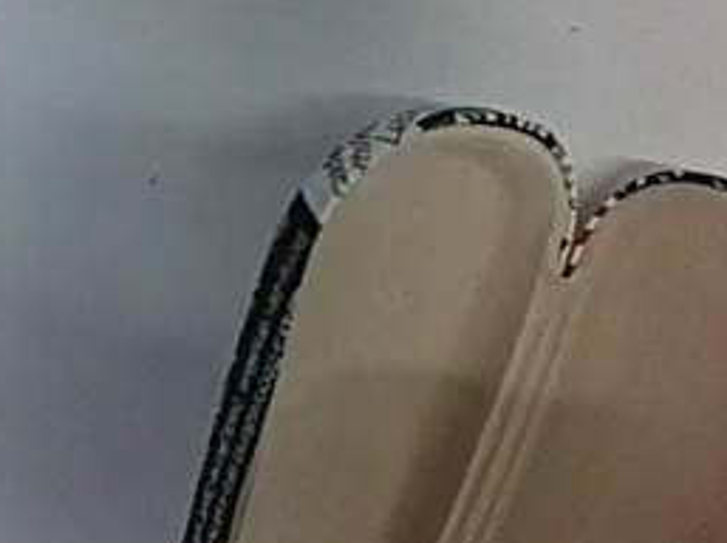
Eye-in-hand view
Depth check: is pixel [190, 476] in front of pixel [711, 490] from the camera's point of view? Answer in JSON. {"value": false}
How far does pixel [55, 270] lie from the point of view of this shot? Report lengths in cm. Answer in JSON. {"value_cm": 22.7}
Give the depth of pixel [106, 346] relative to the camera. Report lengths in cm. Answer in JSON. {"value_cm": 22.6}
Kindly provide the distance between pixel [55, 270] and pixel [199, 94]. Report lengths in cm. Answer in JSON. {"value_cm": 6.1}
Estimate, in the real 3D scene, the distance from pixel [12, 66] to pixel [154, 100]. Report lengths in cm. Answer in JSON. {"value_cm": 4.3}
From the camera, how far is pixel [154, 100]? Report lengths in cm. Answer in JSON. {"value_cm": 20.6}
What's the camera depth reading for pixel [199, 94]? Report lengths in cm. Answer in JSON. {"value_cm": 20.2}
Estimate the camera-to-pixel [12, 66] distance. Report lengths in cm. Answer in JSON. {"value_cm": 22.0}
